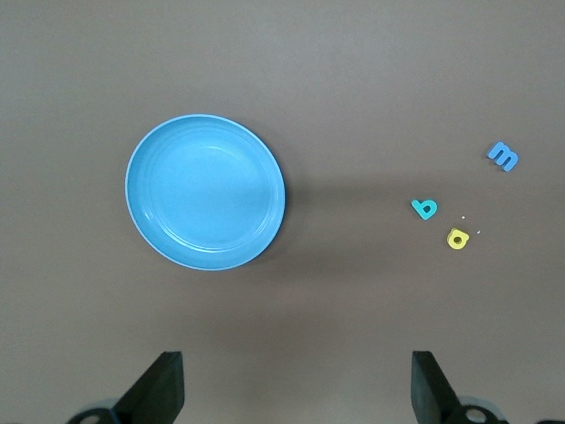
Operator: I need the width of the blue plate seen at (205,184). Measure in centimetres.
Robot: The blue plate seen at (205,184) is approximately 19.7cm in width.
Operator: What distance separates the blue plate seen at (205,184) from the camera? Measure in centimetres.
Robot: The blue plate seen at (205,184) appears at a camera distance of 49.5cm.
